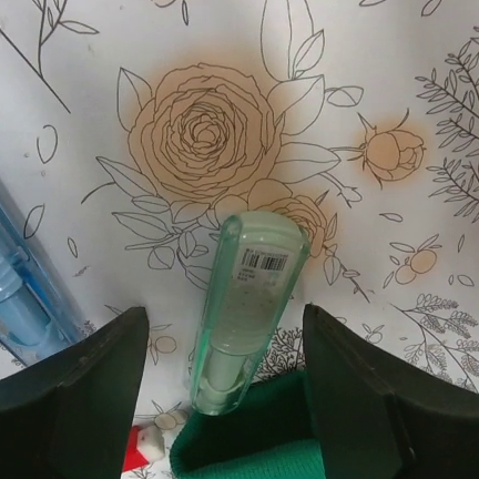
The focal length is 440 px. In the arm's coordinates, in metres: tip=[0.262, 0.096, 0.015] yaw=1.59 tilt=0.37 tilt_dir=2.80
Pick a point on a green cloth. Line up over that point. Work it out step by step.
Green cloth: pixel (247, 464)
Spot straight below the gripper: (223, 314)
Error right in the image: about 0.005 m
Error up in the image: about -0.051 m
Image right, in the arm's axes = (cos(yaw), sin(yaw)) = (cos(1.59), sin(1.59)) = (-0.019, 1.000)
Image up, in the arm's axes = (-sin(yaw), cos(yaw)) = (-1.000, -0.019)
Move = error right * image right + error up * image up = 0.005 * (-0.019, 1.000) + (-0.051) * (-1.000, -0.019) = (0.051, 0.006) m
Target = tip + move = (0.262, 0.096) + (0.051, 0.006) = (0.313, 0.102) m
Length of the move = sqrt(0.051^2 + 0.006^2) = 0.051 m
Lined up already (within 0.02 m)? 0.051 >= 0.02, so no
